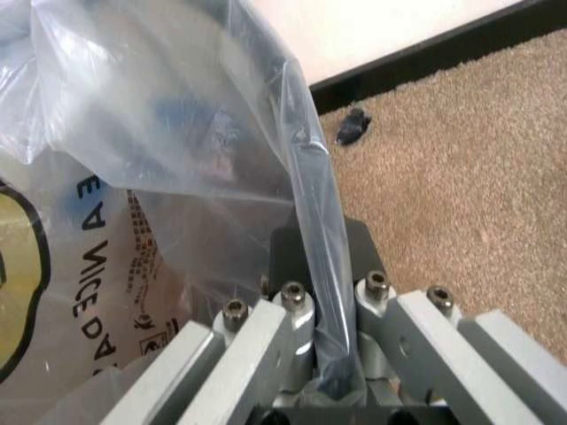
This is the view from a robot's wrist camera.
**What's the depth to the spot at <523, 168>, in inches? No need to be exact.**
14 in

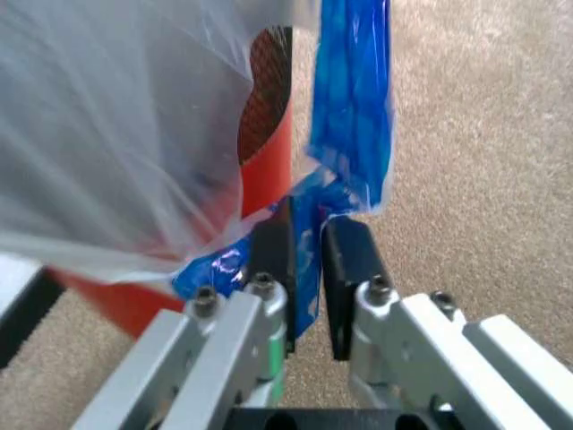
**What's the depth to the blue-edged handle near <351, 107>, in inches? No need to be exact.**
5 in

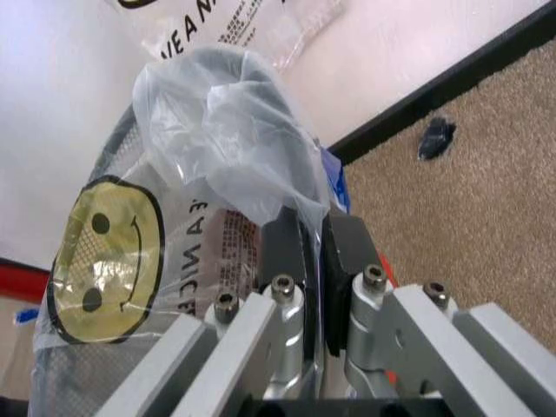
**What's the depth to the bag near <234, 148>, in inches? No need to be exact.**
5 in

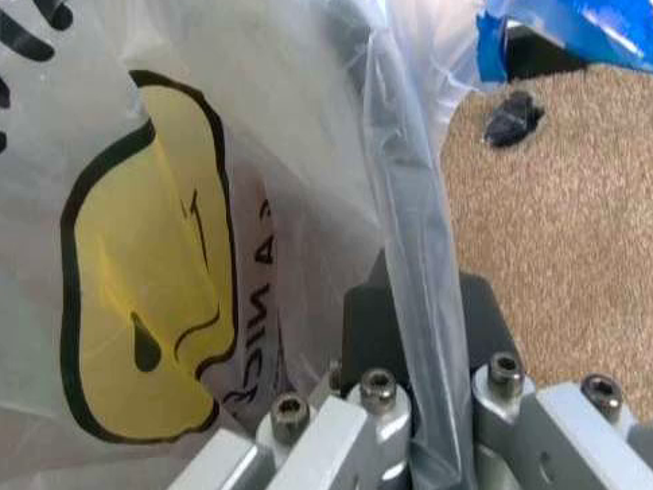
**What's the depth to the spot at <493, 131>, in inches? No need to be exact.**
17 in

